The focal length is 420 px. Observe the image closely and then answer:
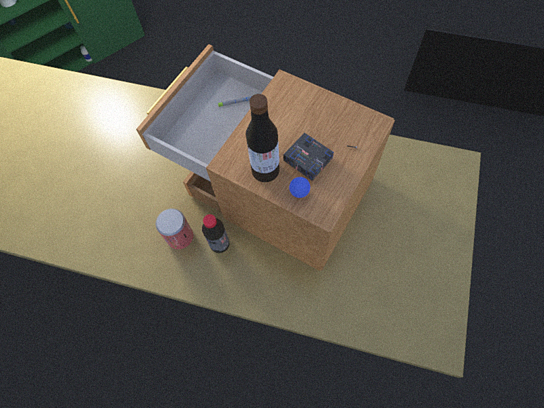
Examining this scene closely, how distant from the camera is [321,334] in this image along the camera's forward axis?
3.384 feet

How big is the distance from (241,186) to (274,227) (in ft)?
0.513

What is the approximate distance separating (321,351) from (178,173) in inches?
40.40

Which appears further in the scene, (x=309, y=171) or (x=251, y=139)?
(x=309, y=171)

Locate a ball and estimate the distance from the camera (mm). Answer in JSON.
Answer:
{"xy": [299, 187], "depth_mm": 846}

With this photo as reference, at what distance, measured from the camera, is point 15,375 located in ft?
5.901

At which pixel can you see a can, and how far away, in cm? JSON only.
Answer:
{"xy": [174, 228], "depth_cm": 104.4}

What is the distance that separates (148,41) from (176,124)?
1.779 metres

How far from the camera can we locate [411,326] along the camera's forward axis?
1031 millimetres

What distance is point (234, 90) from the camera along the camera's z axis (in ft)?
3.670

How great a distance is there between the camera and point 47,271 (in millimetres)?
1989

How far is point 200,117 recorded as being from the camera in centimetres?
108.5

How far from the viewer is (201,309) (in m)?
1.887

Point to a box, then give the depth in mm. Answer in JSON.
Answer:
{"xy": [308, 156], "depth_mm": 892}

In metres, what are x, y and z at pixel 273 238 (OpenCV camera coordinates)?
(0.004, 0.087, 1.078)

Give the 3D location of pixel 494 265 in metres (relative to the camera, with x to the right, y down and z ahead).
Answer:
(1.008, 0.279, 1.921)

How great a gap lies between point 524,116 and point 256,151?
6.681 ft

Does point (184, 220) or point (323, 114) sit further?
point (184, 220)

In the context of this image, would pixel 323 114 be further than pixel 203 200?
No

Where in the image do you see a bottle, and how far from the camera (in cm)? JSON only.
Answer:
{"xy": [262, 141], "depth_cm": 76.7}

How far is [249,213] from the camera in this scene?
3.340 ft
